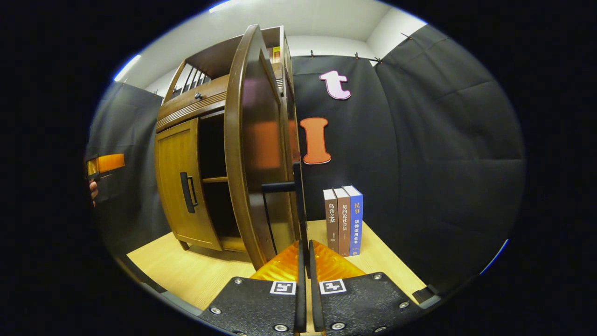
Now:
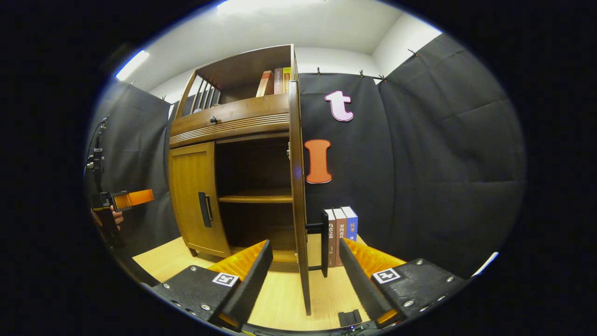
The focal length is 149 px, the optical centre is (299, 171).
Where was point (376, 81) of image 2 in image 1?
[372, 63]
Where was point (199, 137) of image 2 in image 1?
[184, 116]
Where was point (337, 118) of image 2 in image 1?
[333, 96]
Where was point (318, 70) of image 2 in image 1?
[311, 52]
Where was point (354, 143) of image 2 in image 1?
[352, 121]
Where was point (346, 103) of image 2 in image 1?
[342, 82]
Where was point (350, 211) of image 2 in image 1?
[353, 190]
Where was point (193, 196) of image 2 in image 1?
[177, 179]
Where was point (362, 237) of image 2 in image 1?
[366, 222]
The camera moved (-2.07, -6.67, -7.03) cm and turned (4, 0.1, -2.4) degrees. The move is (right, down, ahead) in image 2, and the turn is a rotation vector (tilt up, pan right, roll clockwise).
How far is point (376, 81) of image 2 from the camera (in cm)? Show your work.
Same point in image 1: (372, 63)
Lens distortion: too large to triangulate
Estimated depth ≈ 95.1 cm
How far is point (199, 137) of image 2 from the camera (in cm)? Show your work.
Same point in image 1: (184, 116)
Lens distortion: too large to triangulate
Estimated depth ≈ 45.1 cm
